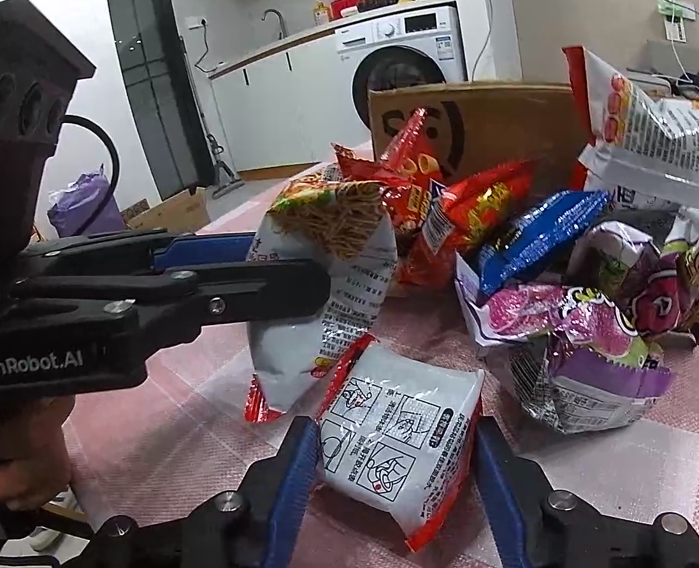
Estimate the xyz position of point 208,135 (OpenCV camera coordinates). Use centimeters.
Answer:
(-118.9, -125.6, 297.3)

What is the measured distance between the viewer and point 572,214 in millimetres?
149

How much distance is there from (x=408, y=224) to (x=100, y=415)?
0.750 feet

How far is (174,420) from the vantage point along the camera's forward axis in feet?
0.642

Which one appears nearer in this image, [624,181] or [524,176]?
[624,181]

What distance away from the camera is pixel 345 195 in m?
0.132

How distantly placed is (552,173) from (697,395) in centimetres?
15.3

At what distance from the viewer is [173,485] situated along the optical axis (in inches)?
6.21

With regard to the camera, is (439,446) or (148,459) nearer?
(439,446)

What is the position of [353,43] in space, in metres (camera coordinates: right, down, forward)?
(-0.017, -1.392, 1.952)

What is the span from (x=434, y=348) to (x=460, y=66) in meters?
1.982

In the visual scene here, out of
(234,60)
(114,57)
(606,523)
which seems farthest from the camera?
(234,60)

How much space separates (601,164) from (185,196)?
1829 mm

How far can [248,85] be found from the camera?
8.703ft

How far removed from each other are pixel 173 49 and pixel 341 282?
3387 mm

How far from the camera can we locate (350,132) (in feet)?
8.027

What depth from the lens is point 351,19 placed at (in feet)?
6.273

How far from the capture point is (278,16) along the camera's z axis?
8.849ft

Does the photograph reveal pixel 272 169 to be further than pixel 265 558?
Yes

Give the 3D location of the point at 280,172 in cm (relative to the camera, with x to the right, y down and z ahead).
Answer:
(-55.5, -88.3, 298.2)

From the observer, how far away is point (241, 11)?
2781 mm

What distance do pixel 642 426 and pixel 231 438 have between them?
0.630ft

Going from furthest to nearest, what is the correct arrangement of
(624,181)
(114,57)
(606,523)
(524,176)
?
1. (114,57)
2. (524,176)
3. (624,181)
4. (606,523)
